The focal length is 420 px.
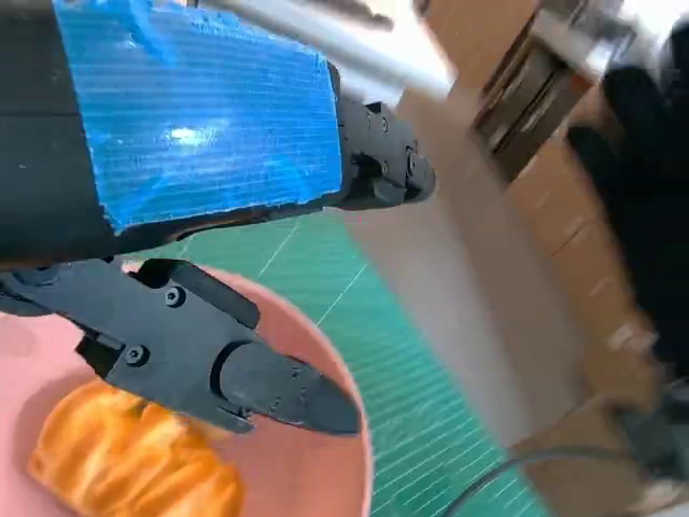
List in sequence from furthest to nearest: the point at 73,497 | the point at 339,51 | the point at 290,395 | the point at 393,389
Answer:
the point at 339,51
the point at 393,389
the point at 73,497
the point at 290,395

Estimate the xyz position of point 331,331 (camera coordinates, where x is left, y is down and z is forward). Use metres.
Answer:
(0.011, 0.065, 0.394)

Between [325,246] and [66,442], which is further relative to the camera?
[325,246]

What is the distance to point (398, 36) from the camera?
1097 millimetres

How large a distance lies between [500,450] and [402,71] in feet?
2.692

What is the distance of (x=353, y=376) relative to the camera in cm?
36.7

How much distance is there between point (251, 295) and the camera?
27.0cm

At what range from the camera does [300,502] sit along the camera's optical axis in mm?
225

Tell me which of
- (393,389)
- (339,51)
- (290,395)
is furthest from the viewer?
(339,51)

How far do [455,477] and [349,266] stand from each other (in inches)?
9.10

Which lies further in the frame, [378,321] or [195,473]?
[378,321]

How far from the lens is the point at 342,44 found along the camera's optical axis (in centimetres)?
87.9

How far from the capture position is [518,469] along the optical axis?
366 mm

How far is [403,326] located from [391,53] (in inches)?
28.81

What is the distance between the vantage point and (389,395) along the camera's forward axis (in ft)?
1.211

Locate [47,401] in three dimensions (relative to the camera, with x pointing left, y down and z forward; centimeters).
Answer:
(15.2, 7.2, 21.6)

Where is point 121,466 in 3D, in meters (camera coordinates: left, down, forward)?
(0.107, 0.099, 0.202)

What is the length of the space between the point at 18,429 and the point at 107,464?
47mm

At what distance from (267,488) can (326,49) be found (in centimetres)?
86.6

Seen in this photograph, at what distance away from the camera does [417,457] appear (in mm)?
336

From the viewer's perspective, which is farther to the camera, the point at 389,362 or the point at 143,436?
the point at 389,362

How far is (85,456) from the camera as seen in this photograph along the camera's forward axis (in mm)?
199

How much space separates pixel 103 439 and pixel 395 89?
939mm
